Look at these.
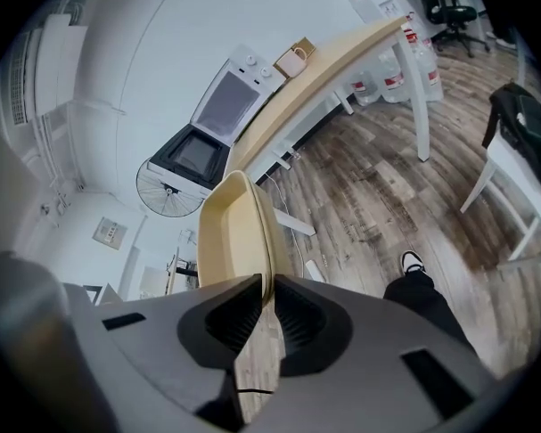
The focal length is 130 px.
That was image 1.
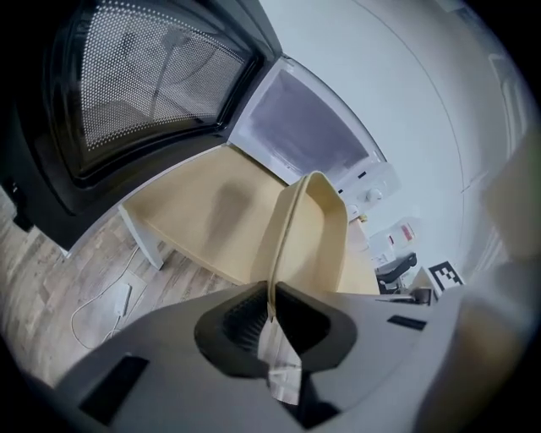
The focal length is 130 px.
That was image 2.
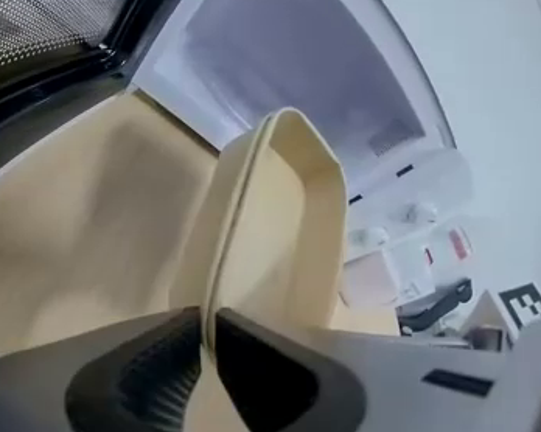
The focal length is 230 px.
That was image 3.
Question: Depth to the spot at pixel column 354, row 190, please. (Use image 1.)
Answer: Looking through the camera, the spot at pixel column 354, row 190 is about 34.8in away.

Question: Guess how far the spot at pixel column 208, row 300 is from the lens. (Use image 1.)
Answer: The distance from the camera to the spot at pixel column 208, row 300 is 2.5in.

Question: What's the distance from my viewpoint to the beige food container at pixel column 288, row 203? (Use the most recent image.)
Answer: The estimated depth of the beige food container at pixel column 288, row 203 from the camera is 7.7in.

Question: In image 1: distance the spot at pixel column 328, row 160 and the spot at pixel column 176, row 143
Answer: Between the spot at pixel column 328, row 160 and the spot at pixel column 176, row 143, the distance is 47.2in.

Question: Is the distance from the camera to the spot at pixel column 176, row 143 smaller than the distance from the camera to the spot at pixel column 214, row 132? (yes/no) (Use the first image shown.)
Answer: yes

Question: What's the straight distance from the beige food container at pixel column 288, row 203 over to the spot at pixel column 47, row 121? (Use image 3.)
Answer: Going straight from the beige food container at pixel column 288, row 203 to the spot at pixel column 47, row 121 covers 7.7in.

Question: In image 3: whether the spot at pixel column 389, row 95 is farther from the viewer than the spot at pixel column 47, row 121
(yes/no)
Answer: yes

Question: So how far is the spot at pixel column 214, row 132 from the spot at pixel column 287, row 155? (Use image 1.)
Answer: The spot at pixel column 287, row 155 lies at a distance from the spot at pixel column 214, row 132 of about 45.3in.

